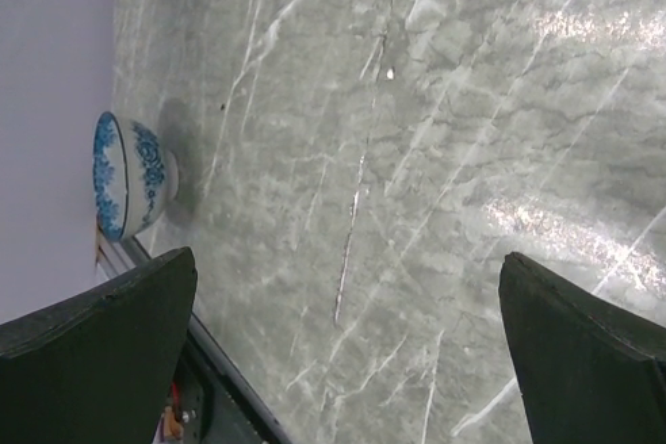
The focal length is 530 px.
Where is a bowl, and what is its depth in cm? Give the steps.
Location: (133, 169)
Edges: (136, 122), (136, 233)
Size in pixels = 233 − 122 = 111 px
Real size ≈ 9.7 cm
Depth = focal length × real size / size in pixels = 530 × 9.7 / 111 = 46.3 cm
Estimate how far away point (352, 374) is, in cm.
30.5
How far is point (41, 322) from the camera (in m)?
0.092
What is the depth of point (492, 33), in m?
0.216
